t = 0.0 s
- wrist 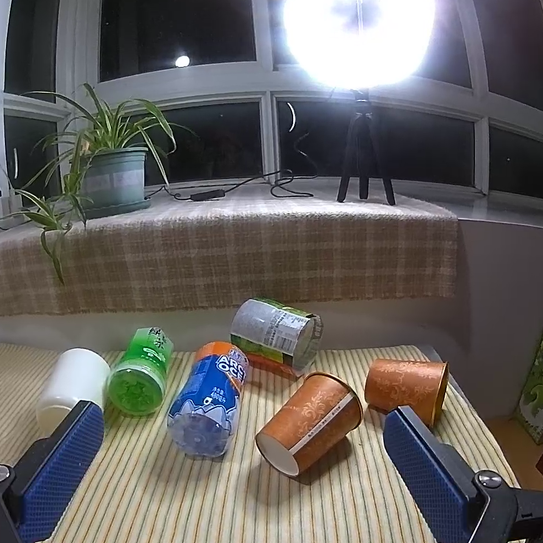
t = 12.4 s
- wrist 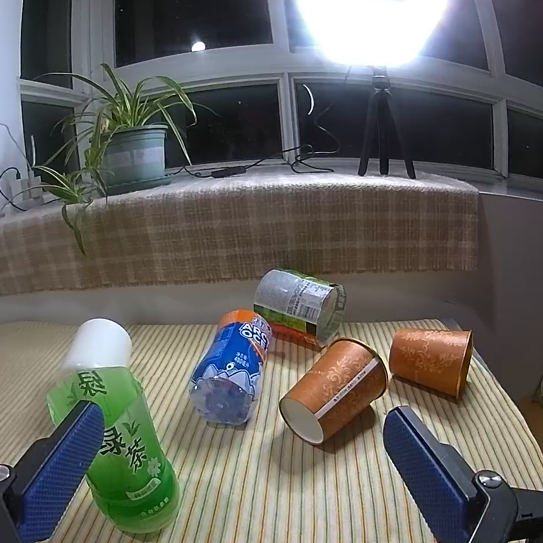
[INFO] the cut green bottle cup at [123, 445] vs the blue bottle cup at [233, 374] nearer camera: cut green bottle cup
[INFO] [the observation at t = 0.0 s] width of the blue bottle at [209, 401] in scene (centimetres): 6.1
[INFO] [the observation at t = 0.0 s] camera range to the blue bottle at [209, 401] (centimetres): 30.4
